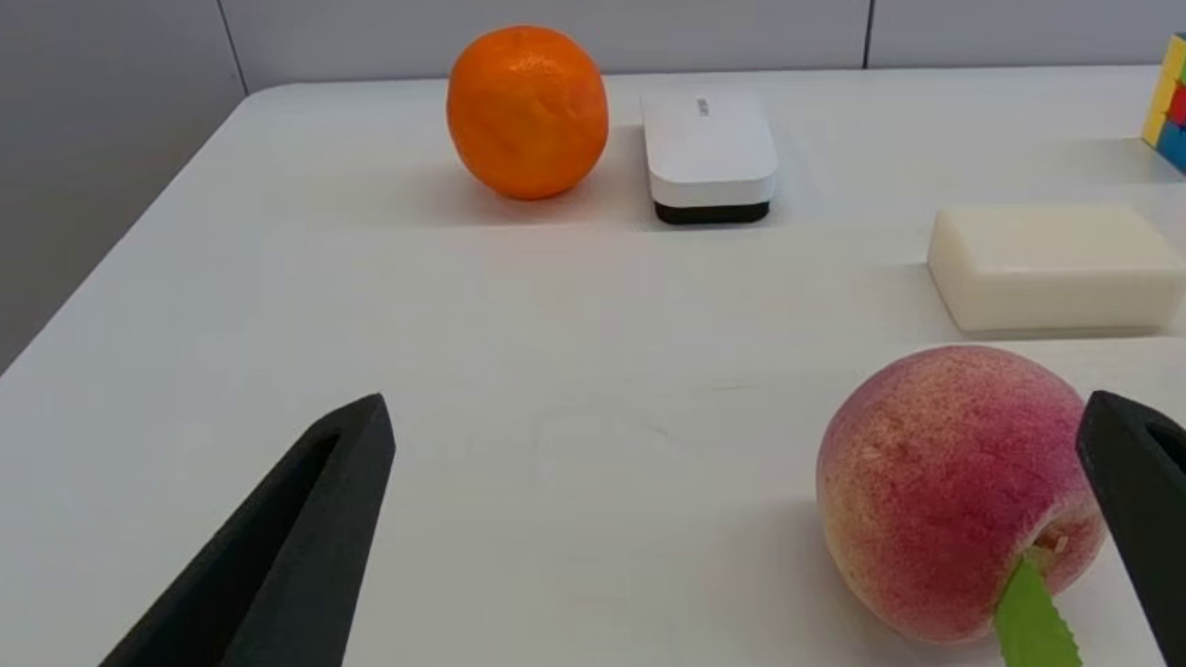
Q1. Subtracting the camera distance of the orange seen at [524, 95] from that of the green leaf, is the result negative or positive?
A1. negative

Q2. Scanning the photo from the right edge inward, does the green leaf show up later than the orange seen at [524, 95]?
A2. no

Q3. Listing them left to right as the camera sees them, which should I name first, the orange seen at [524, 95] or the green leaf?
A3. the orange

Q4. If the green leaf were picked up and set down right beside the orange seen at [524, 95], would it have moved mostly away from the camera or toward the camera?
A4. away from the camera

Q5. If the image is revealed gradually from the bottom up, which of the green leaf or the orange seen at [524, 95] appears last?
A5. the orange

